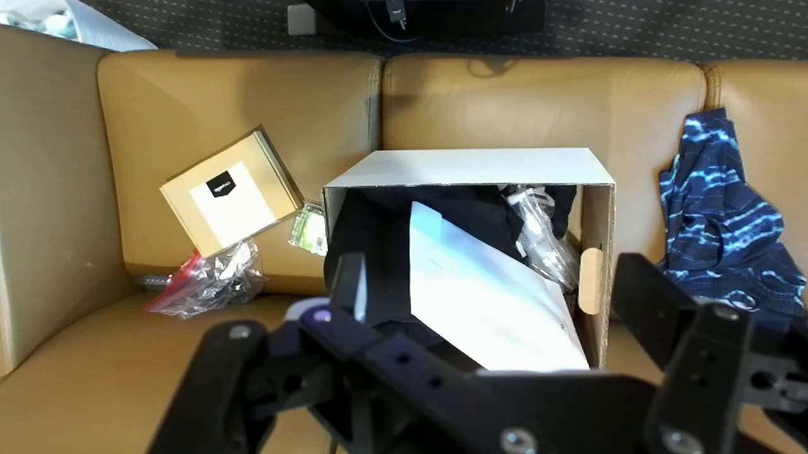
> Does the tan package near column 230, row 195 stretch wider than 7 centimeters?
yes
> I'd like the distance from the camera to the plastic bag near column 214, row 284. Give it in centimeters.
97.1 centimeters
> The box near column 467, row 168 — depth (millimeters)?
703 millimeters
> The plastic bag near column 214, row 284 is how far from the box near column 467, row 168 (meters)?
0.601 meters
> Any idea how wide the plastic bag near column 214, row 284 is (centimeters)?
13.1 centimeters
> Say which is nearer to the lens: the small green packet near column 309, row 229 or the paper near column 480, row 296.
the paper
